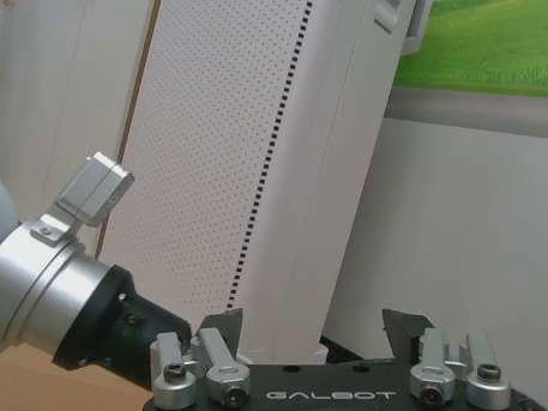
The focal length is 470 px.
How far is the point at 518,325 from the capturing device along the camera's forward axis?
3.141 ft

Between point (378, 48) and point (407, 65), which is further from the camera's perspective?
point (407, 65)

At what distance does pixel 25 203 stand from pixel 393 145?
1223mm

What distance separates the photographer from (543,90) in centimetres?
98.3

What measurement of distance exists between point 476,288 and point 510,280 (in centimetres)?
7.5

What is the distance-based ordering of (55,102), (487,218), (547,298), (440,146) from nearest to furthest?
1. (547,298)
2. (487,218)
3. (440,146)
4. (55,102)

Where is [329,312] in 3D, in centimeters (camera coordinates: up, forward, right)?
(-30.0, 130.4, 15.5)

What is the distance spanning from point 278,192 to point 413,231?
466 millimetres

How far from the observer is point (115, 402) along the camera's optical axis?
84.6 cm

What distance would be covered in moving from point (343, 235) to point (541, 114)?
0.496 meters

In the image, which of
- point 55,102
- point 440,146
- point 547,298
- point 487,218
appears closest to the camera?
point 547,298

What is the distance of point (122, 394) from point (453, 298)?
28.96 inches

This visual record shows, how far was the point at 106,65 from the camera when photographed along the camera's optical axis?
1.317m

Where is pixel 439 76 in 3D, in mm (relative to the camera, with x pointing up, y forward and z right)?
(322, 1156, 412)

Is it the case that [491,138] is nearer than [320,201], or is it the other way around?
[320,201]

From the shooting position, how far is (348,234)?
1025 mm

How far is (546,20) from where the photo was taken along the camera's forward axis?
998 mm

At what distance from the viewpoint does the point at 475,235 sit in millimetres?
1048

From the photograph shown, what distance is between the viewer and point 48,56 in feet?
5.313

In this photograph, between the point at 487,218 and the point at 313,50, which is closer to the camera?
the point at 313,50

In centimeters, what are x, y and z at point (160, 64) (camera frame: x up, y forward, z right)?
(33.8, 113.9, -27.1)

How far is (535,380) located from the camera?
0.921m

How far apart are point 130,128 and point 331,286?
0.639m
